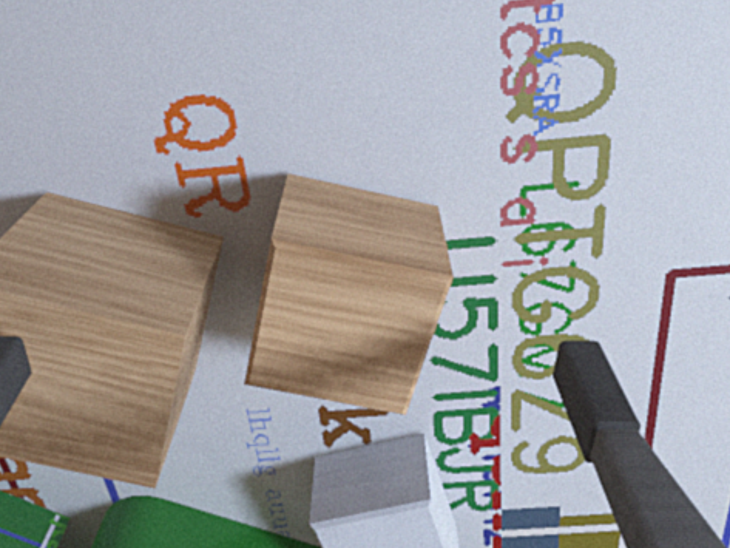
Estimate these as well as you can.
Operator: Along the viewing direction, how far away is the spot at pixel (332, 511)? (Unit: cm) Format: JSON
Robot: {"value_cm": 20.3}
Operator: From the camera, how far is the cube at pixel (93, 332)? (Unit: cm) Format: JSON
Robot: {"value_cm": 14.7}
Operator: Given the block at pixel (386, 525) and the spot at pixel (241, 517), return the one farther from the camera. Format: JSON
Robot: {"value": "spot at pixel (241, 517)"}
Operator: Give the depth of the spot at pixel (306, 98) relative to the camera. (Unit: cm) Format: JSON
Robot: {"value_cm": 16.9}
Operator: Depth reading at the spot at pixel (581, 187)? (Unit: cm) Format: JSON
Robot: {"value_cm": 18.1}
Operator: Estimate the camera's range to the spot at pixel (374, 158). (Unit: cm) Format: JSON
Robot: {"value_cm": 17.7}
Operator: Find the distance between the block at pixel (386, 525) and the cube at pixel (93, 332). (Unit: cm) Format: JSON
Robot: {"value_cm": 10.1}
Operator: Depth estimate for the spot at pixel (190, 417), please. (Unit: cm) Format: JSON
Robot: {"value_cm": 21.8}
